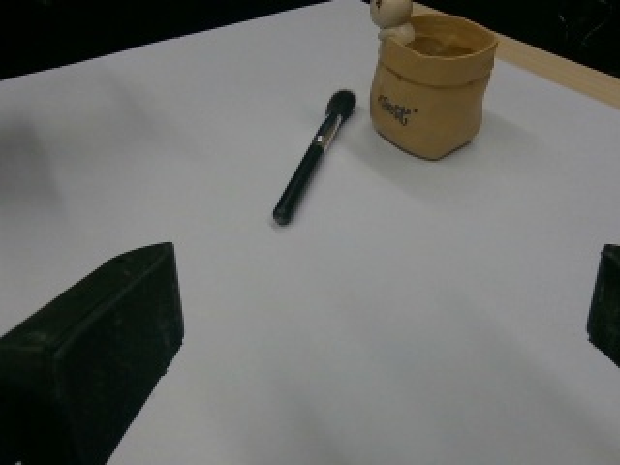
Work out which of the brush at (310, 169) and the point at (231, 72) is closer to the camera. the brush at (310, 169)
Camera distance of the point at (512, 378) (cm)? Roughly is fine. 18cm
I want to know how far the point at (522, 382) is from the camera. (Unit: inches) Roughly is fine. 7in
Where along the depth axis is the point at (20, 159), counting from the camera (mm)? 339mm
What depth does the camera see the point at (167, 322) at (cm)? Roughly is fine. 8cm
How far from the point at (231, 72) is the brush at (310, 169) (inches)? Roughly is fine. 8in
